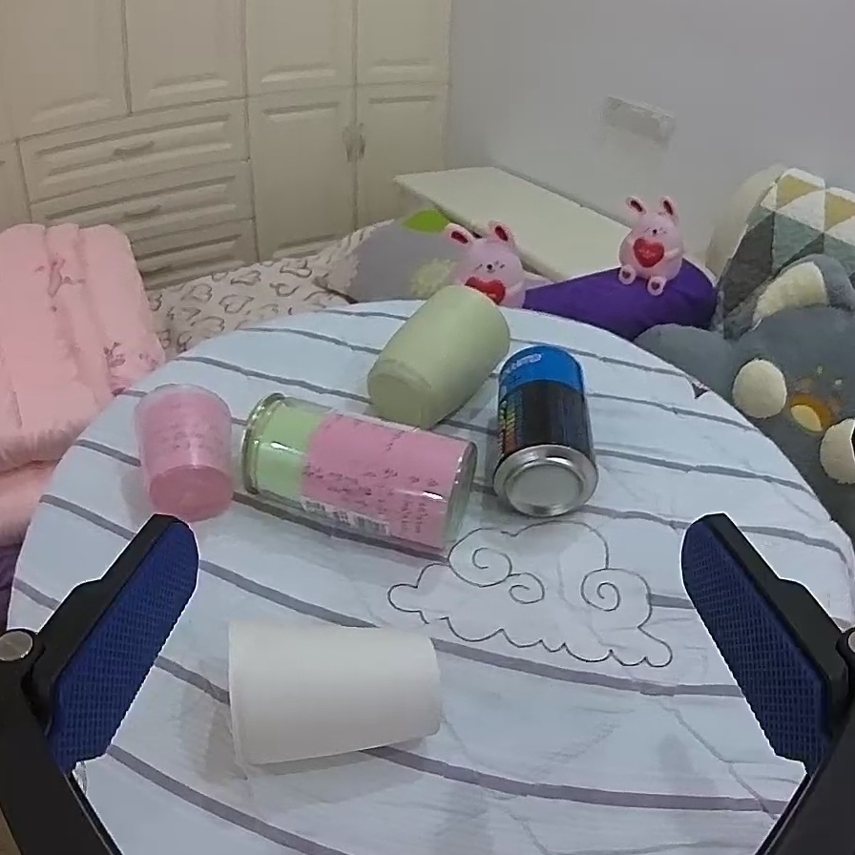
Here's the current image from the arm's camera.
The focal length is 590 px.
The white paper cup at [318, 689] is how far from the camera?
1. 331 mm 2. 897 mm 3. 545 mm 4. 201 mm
4. 201 mm
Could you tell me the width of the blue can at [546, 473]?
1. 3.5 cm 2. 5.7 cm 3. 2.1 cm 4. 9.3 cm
2. 5.7 cm
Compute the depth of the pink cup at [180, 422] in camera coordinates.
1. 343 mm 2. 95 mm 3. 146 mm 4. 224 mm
1. 343 mm
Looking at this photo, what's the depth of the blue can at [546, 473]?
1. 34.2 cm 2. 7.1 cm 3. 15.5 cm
1. 34.2 cm
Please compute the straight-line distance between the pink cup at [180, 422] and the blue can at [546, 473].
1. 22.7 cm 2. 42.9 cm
1. 22.7 cm
